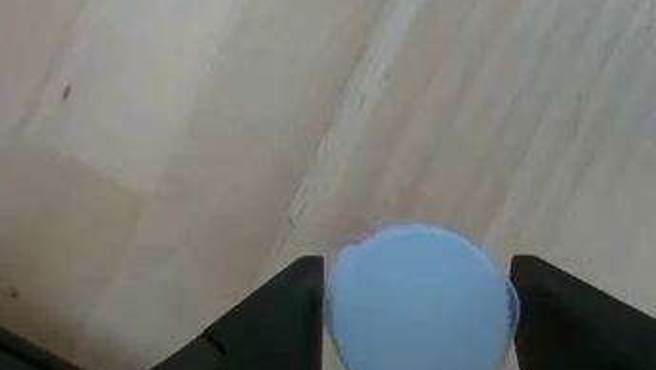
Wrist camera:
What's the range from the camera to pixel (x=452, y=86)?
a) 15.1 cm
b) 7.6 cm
a

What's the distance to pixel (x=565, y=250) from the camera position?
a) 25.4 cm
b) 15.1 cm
b

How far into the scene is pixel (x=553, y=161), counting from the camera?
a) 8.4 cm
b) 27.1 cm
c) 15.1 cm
c

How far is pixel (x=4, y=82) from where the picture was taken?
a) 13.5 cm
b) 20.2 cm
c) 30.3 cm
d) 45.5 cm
b

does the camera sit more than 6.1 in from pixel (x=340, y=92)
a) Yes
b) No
a

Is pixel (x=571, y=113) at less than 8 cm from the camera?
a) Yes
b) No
b

